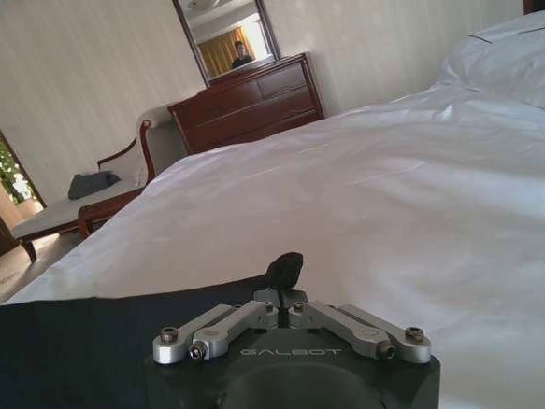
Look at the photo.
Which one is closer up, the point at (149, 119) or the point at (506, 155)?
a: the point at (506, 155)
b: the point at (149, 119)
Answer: a
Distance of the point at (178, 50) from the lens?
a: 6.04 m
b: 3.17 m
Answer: b
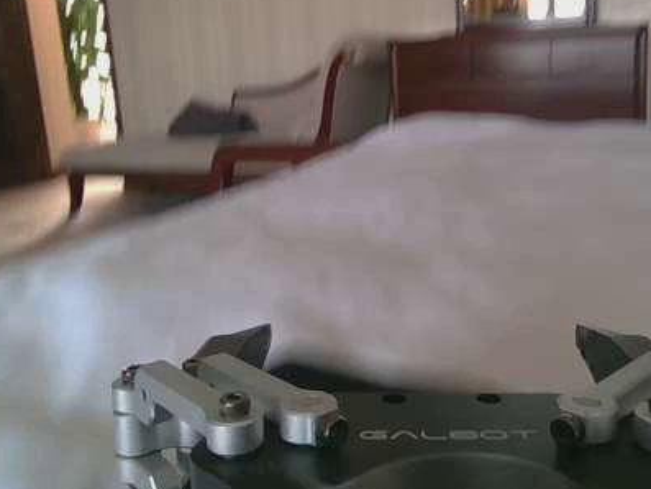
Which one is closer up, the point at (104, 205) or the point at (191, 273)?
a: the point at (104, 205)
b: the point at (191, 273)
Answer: b
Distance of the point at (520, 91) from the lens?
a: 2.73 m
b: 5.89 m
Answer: a
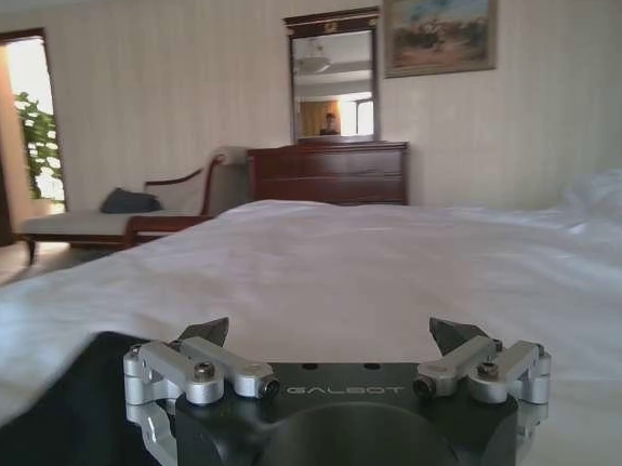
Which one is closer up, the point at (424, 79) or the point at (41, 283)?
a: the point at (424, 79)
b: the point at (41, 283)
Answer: b
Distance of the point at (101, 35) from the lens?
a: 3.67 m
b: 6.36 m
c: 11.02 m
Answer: a
